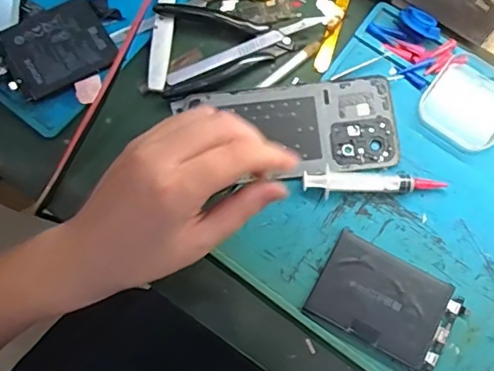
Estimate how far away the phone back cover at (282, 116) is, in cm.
39.5
